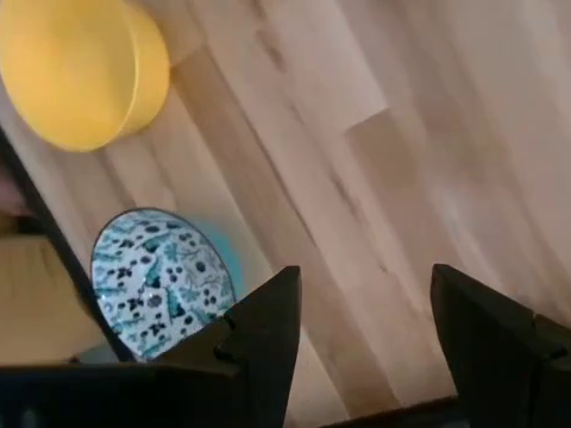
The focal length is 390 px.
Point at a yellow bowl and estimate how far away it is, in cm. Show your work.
Location: (82, 57)
Endpoints: (1, 75), (168, 75)
Apparent span = 168 - 1 = 167 px
Real span ≈ 12.2 cm
Distance = focal length × real span / apparent span = 390 × 12.2 / 167 = 28.5 cm
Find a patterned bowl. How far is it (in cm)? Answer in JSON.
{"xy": [162, 279], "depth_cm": 28.9}
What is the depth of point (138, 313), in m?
0.292
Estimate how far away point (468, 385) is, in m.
0.084
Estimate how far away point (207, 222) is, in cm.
30.0
